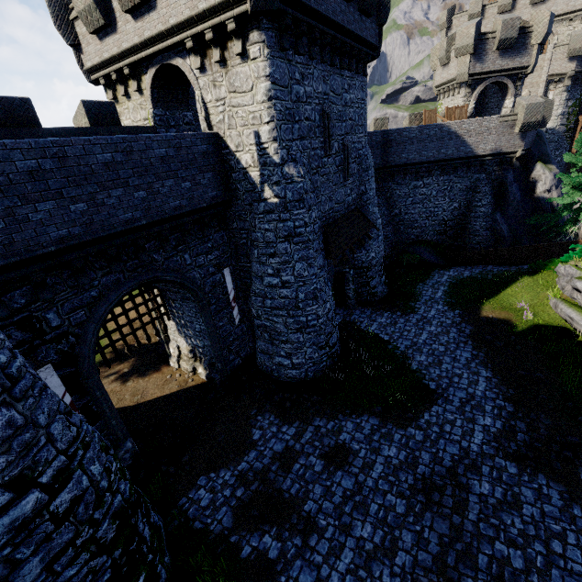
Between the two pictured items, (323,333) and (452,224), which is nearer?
(323,333)

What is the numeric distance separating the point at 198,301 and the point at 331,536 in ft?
30.8

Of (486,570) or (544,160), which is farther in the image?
(544,160)

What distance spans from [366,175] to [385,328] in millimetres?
9266

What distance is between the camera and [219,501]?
379 inches

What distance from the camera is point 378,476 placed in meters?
9.77

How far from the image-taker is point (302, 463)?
1048 cm

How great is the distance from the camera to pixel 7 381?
17.1 feet

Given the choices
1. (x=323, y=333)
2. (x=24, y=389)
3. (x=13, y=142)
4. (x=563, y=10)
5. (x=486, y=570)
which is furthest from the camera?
(x=563, y=10)

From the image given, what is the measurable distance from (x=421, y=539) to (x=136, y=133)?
690 inches

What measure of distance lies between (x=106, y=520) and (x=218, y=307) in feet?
28.2

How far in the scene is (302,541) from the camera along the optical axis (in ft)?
27.6

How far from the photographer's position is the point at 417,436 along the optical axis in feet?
35.9

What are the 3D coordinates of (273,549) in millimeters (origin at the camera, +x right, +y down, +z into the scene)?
(-508, 7332, 8313)

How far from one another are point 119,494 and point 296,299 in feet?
27.8

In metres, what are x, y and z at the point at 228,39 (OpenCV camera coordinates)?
(-2.13, -8.49, 9.96)

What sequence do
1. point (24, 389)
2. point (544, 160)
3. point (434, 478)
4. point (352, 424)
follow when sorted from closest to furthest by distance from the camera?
point (24, 389), point (434, 478), point (352, 424), point (544, 160)

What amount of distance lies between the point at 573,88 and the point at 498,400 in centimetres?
4080

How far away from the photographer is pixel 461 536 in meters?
7.90

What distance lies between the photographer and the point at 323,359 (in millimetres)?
14253

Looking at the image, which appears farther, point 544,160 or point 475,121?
point 544,160

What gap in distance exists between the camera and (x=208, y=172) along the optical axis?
11.6 metres

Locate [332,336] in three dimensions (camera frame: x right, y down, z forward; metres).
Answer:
(2.07, 2.25, 14.55)
